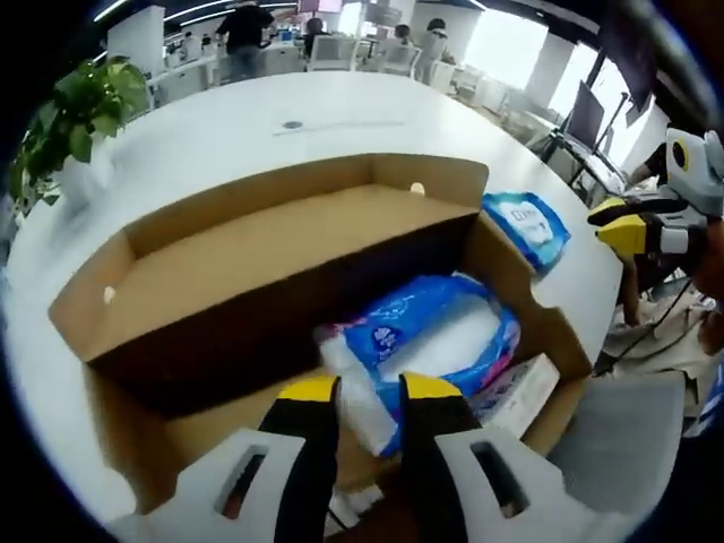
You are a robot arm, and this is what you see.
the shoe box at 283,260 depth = 11.9 centimeters.
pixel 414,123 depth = 45.8 centimeters.
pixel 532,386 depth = 11.7 centimeters.
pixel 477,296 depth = 16.7 centimeters.
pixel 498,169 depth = 41.4 centimeters.
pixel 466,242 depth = 17.7 centimeters.
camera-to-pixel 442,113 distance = 56.3 centimeters.
